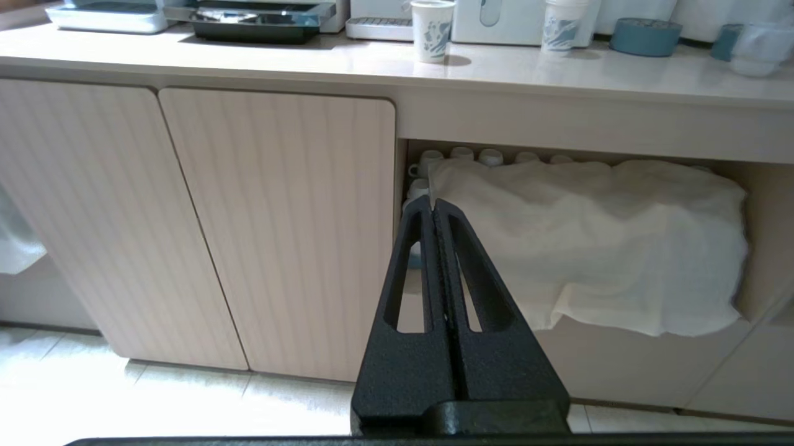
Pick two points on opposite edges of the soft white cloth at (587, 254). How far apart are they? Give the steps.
True size ≈ 38.7 cm
Opposite edges: (587, 323), (589, 162)
Size in pixels = √((589 − 587)² + (323 − 162)²) = 161 px
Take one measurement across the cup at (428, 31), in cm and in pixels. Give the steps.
True size ≈ 6.1 cm
Opposite edges: (412, 31), (450, 31)
Size in pixels = 450 − 412 = 38 px
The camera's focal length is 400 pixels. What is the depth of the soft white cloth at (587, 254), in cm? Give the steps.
Distance = focal length × true size / size in pixels = 400 × 38.7 / 161 = 96.1 cm
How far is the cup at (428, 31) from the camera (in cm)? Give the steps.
Distance = focal length × true size / size in pixels = 400 × 6.1 / 38 = 64.2 cm
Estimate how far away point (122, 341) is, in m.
1.134
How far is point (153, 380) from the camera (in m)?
1.165
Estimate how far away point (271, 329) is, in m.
1.023
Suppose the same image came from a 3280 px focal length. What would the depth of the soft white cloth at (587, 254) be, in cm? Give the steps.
Distance = focal length × true size / size in pixels = 3280 × 38.7 / 161 = 788.4 cm
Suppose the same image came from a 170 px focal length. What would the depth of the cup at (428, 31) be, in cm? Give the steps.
Distance = focal length × true size / size in pixels = 170 × 6.1 / 38 = 27.3 cm
